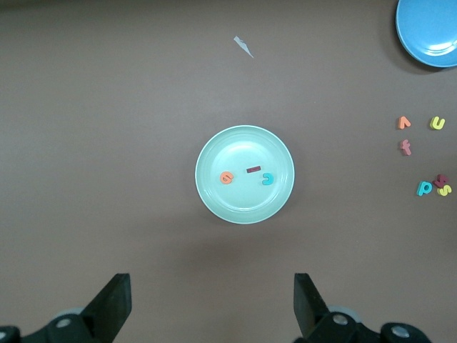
- Let's figure out how wide the green plate at [246, 194] is. Report lengths in m.
- About 0.196 m
- What's the z-distance of the green plate at [246, 194] from the camera (m)?
- About 0.574 m
